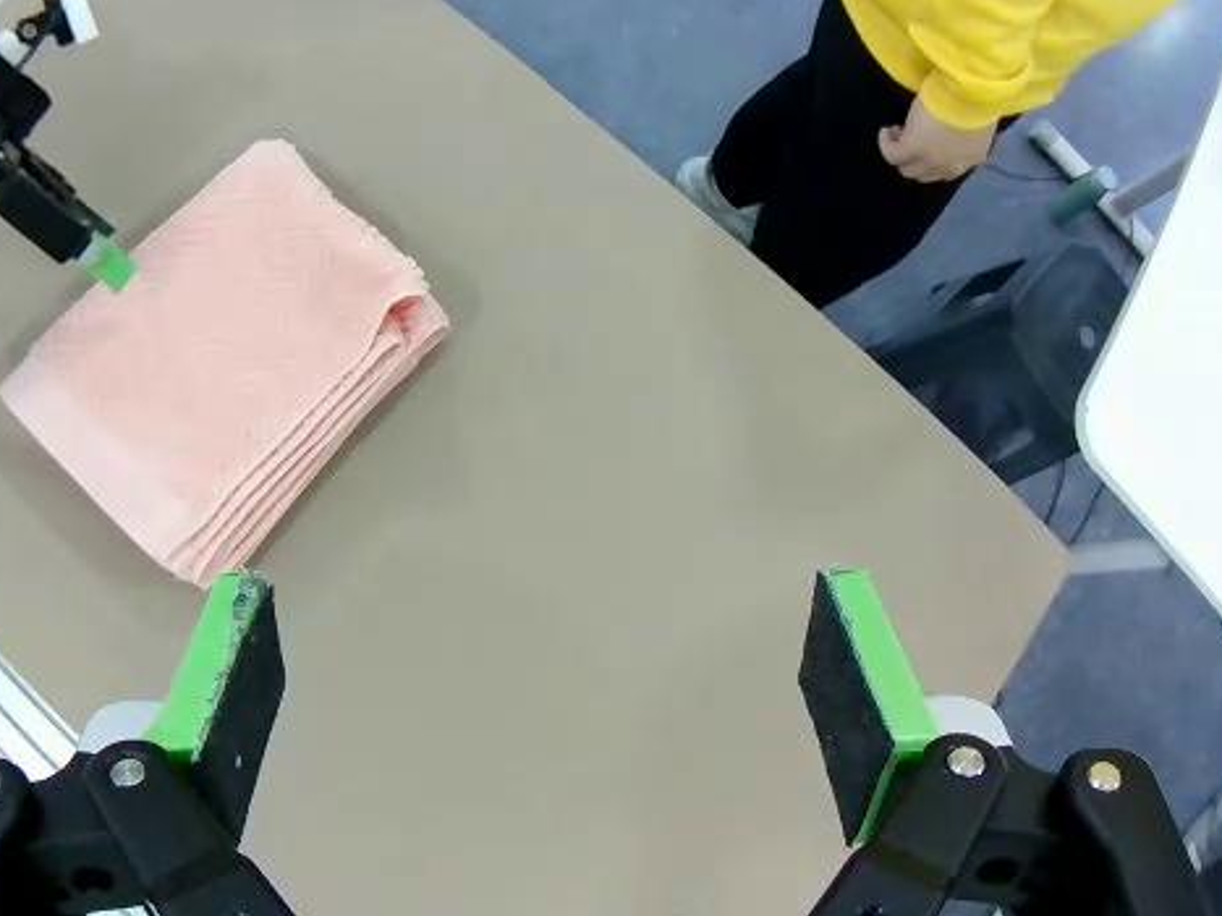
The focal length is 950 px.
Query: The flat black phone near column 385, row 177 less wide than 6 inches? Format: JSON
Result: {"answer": null}
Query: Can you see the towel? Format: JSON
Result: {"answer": true}
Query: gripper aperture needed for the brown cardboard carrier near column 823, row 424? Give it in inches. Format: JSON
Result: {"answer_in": null}
